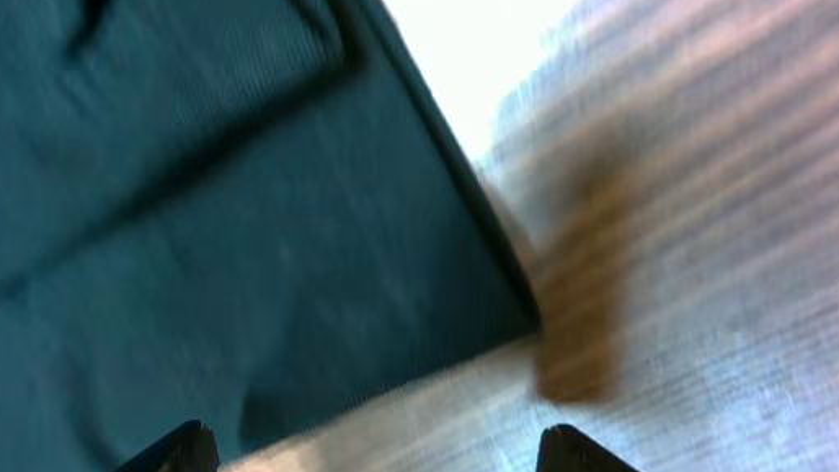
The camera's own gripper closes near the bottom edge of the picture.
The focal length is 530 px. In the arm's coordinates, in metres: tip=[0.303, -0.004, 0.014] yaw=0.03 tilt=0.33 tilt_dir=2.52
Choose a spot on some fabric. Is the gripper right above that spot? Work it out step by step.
Fabric: at (175, 244)
Where the gripper would land: (404, 389)
Error right in the image ~ -0.055 m
Error up in the image ~ 0.031 m
Image right, in the arm's axes = (cos(yaw), sin(yaw)) = (cos(0.03), sin(0.03)) = (1.000, 0.030)
Image up, in the arm's axes = (-sin(yaw), cos(yaw)) = (-0.030, 1.000)
Move = error right * image right + error up * image up = -0.055 * (1.000, 0.030) + 0.031 * (-0.030, 1.000) = (-0.056, 0.029) m
Target = tip + move = (0.303, -0.004) + (-0.056, 0.029) = (0.247, 0.025) m
Distance to move = sqrt((-0.056)**2 + 0.029**2) = 0.063 m
Lined up (within 0.02 m)? 0.063 >= 0.02, so no
